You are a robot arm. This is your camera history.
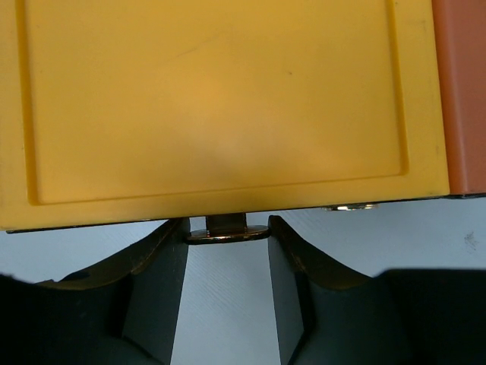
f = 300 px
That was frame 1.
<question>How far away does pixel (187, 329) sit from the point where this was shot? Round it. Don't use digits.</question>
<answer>thirty-three centimetres</answer>
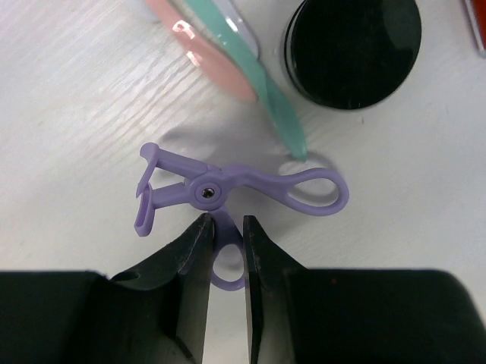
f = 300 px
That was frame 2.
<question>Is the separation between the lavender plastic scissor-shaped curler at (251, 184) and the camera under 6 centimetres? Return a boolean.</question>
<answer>false</answer>
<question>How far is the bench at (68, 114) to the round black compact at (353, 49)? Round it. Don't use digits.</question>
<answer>thirteen centimetres</answer>
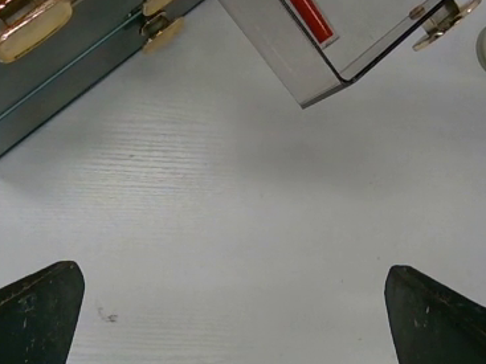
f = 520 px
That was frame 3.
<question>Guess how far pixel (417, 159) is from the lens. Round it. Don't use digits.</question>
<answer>forty-seven centimetres</answer>
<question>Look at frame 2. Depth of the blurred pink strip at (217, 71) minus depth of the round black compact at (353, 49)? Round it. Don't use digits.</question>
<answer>three centimetres</answer>
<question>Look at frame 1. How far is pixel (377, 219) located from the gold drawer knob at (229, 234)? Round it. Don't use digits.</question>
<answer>twenty-six centimetres</answer>
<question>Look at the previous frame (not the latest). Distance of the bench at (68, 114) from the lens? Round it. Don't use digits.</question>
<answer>fourteen centimetres</answer>
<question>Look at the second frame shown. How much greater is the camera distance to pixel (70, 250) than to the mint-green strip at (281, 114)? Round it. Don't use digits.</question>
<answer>three centimetres</answer>
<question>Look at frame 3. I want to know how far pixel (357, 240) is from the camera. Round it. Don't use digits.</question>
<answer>forty-five centimetres</answer>
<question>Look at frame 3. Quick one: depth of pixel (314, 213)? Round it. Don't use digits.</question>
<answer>forty-five centimetres</answer>
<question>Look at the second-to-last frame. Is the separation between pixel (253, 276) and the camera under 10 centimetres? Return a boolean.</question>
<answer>true</answer>
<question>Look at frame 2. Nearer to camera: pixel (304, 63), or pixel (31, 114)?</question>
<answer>pixel (304, 63)</answer>
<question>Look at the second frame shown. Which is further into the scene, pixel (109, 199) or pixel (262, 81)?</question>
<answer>pixel (109, 199)</answer>
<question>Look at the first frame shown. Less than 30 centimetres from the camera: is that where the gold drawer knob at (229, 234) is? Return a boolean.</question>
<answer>true</answer>
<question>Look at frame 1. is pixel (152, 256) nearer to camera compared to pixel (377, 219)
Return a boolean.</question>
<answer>true</answer>
